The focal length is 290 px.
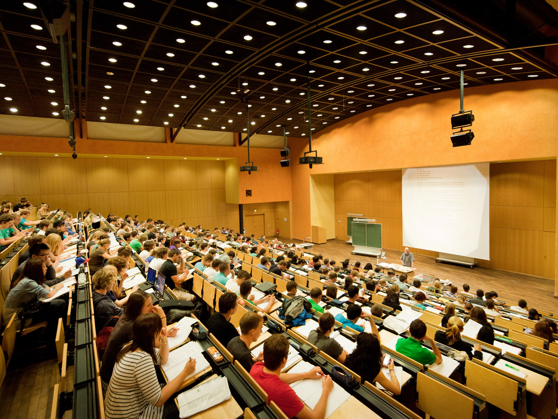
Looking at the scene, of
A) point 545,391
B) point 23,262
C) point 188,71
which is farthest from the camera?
point 188,71

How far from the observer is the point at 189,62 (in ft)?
22.0

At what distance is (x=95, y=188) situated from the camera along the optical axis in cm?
1416

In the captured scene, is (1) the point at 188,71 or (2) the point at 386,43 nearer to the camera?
(2) the point at 386,43

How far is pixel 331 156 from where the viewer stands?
1500cm

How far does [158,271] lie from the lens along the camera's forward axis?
180 inches

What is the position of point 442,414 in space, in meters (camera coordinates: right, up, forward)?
(1.55, -1.93, 2.68)

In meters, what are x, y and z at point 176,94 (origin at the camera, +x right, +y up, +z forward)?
(-3.21, 3.58, 8.97)

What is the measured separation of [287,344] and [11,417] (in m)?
2.56

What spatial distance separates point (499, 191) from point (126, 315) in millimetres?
12725

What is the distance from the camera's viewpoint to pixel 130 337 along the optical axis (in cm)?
220

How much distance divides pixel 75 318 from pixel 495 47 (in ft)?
29.4

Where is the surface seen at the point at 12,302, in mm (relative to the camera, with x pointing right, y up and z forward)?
(-2975, -1037, 3239)

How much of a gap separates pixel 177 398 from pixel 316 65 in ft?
24.3

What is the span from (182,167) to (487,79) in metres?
14.3

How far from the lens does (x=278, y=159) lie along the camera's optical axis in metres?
17.8

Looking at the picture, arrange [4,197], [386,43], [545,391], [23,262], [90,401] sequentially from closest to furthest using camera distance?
[90,401] < [545,391] < [23,262] < [386,43] < [4,197]

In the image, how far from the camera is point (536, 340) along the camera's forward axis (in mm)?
4377

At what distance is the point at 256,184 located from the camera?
16.8m

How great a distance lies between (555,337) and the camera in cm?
504

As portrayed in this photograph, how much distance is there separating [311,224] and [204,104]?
30.0 ft

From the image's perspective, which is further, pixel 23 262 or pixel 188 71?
pixel 188 71
